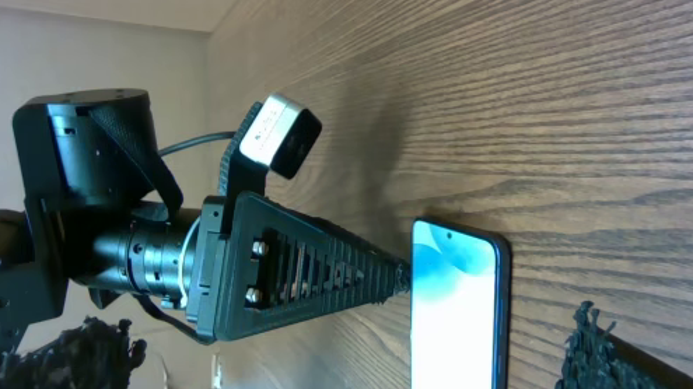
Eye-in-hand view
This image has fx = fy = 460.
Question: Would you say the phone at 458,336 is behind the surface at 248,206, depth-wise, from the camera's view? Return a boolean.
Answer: true

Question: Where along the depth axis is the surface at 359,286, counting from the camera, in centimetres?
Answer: 21.1 centimetres

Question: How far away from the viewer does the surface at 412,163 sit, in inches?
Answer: 11.6 inches

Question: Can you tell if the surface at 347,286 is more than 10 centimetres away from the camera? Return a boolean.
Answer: true

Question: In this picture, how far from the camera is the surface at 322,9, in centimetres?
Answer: 40.4 centimetres

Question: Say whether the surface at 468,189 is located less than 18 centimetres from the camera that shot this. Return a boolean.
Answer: false

